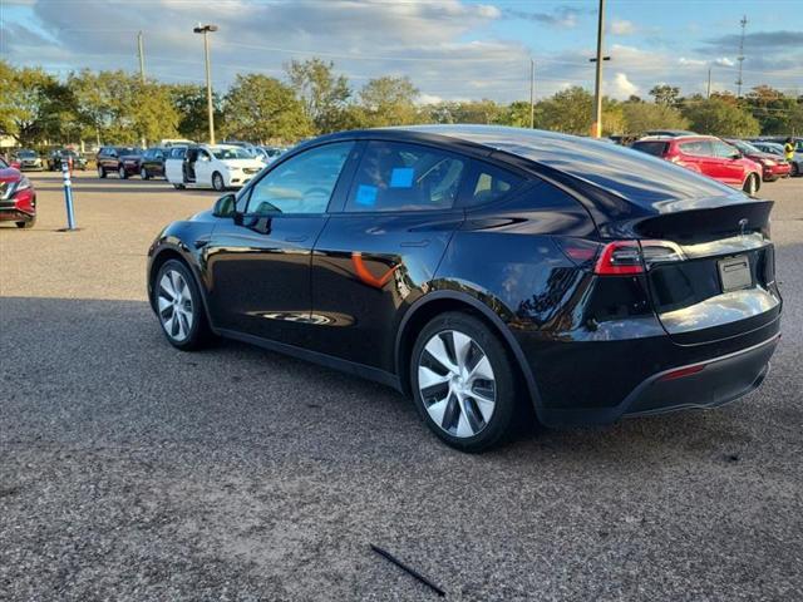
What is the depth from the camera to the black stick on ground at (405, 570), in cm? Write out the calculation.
Edge pixels: (370, 544), (446, 595)
True size across the view: about 33.5 cm
Size in pixels = sqrt((446 - 370)^2 + (595 - 544)^2) = 92 px
Focal length: about 760 px
Depth = focal length * true size / size in pixels = 760 * 33.5 / 92 = 276.7 cm
